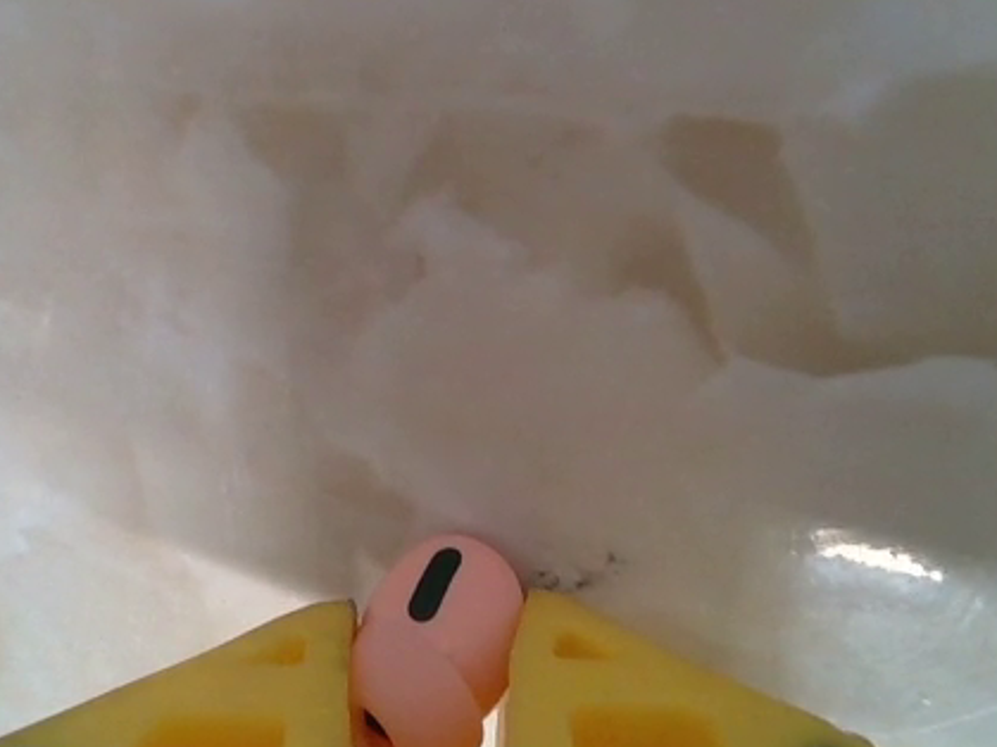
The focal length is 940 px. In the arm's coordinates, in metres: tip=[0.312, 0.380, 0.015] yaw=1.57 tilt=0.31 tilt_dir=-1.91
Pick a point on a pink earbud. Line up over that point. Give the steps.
Pink earbud: pixel (441, 614)
Where the gripper would land: (430, 651)
Offset right in the picture ~ 0.002 m
Offset up in the picture ~ 0.010 m
Picture right, in the arm's axes = (cos(yaw), sin(yaw)) = (cos(1.57), sin(1.57)) = (0.001, 1.000)
Picture up, in the arm's axes = (-sin(yaw), cos(yaw)) = (-1.000, 0.001)
Move = offset right * picture right + offset up * picture up = 0.002 * (0.001, 1.000) + 0.010 * (-1.000, 0.001) = (-0.010, 0.002) m
New position = tip + move = (0.312, 0.380) + (-0.010, 0.002) = (0.302, 0.382) m
Distance to move = sqrt((-0.010)**2 + 0.002**2) = 0.010 m
Already lined up (within 0.02 m)? 0.010 < 0.02, so yes
